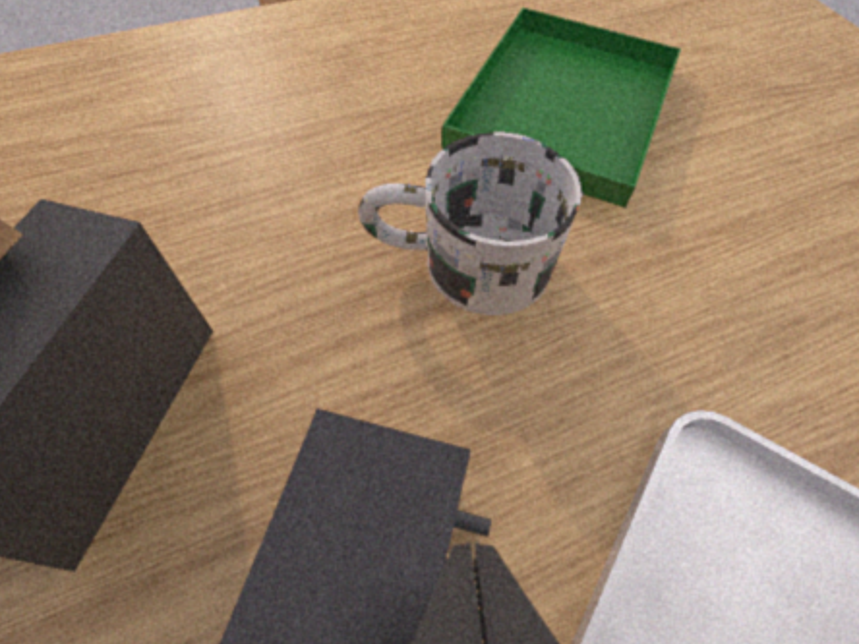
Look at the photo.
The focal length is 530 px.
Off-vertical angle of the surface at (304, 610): 90 deg
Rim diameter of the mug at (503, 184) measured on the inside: 7 cm
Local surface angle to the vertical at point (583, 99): 90 deg
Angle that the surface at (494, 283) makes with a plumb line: 2 deg
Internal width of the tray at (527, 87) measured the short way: 12 cm
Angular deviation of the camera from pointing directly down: 30 deg
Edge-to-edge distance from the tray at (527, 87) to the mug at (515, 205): 4 cm
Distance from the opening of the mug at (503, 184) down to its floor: 6 cm
